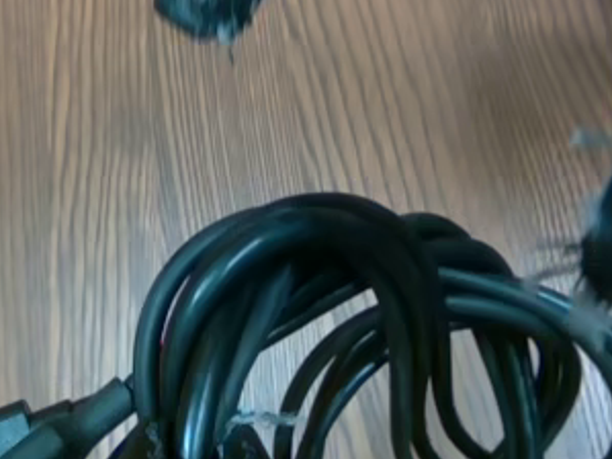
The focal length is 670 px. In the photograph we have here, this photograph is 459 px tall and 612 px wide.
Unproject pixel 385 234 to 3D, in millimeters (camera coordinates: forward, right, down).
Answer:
(111, 12, 1)

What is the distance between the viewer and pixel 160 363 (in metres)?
0.10

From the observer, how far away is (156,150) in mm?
413

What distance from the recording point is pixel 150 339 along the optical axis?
0.329 ft

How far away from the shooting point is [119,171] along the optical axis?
1.350 ft

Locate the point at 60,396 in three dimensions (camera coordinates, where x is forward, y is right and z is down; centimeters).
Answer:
(37.7, -14.5, 9.9)

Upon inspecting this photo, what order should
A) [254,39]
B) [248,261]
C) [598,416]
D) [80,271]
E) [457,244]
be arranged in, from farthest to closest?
[254,39]
[80,271]
[598,416]
[457,244]
[248,261]

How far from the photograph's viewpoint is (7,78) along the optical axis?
43.8 cm

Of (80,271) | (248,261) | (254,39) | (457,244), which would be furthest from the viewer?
(254,39)

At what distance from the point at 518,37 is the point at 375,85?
87 mm

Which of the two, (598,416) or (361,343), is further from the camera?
(598,416)

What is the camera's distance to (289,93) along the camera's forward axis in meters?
0.41

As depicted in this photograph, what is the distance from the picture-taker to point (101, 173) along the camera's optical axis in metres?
0.41

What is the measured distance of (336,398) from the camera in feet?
0.45

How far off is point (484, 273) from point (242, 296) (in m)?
0.05

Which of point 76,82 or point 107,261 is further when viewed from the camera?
point 76,82

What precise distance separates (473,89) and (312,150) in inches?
3.93

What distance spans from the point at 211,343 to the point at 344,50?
0.35 meters

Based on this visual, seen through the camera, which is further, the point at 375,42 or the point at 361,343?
the point at 375,42

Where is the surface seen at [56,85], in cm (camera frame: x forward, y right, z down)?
(43.3, -17.0, -9.8)

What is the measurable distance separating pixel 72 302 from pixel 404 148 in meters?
0.22

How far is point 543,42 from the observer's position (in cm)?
40.8

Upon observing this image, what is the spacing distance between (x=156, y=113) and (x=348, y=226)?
337mm
